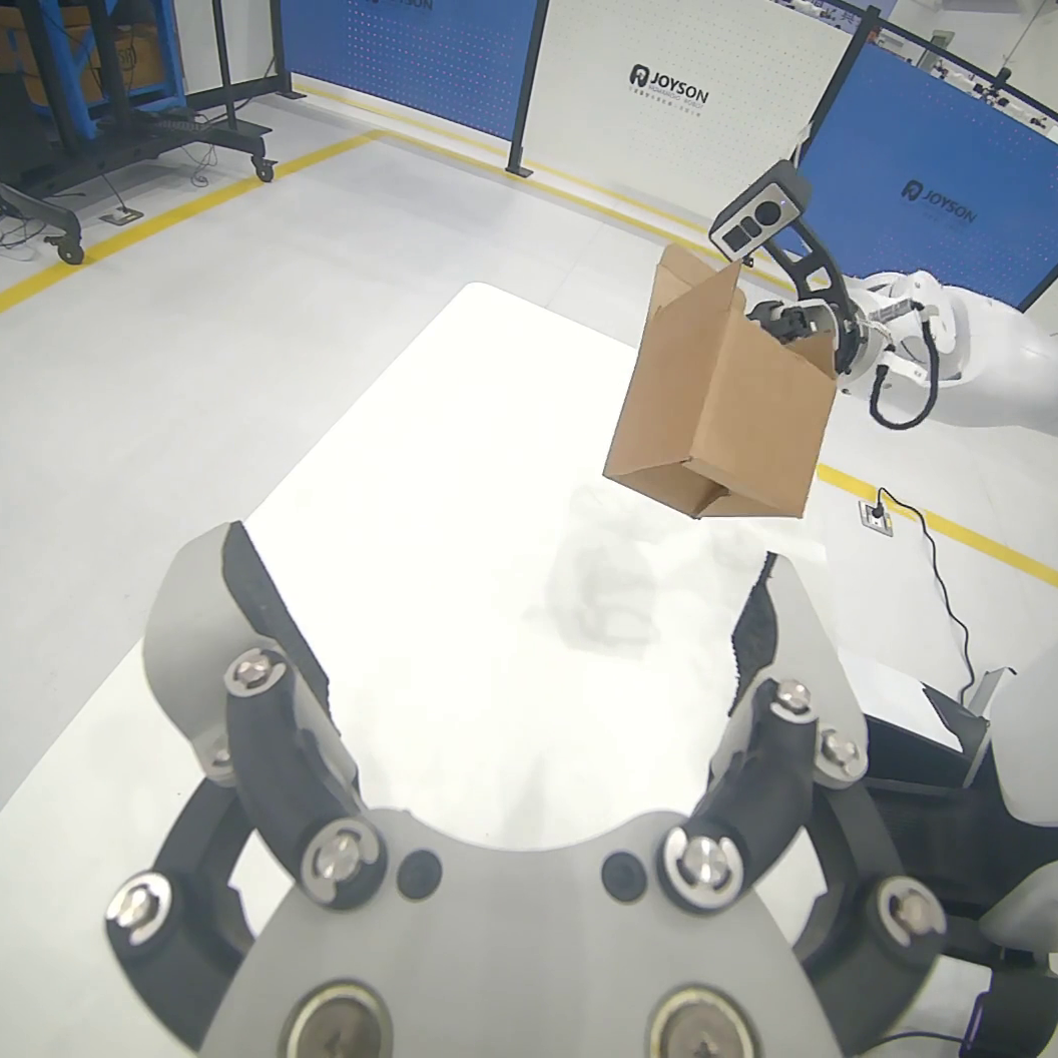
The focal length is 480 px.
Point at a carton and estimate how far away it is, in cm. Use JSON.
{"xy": [726, 399], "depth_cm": 22.2}
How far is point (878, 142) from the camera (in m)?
2.14
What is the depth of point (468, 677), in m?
0.39
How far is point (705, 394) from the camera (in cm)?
21.9
